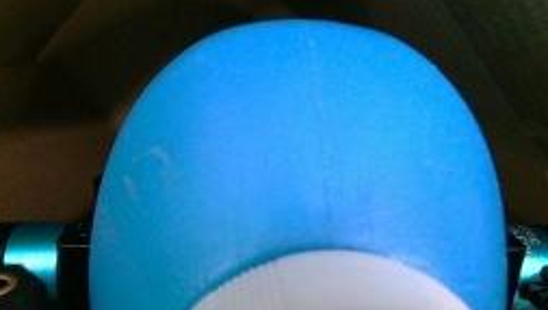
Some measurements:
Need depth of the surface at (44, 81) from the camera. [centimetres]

about 17.9 centimetres

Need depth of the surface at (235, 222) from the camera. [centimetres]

about 6.5 centimetres

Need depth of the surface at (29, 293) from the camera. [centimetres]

about 6.7 centimetres

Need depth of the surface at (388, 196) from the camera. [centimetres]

about 6.9 centimetres

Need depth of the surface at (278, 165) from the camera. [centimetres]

about 6.7 centimetres

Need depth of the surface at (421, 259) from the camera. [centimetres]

about 6.9 centimetres

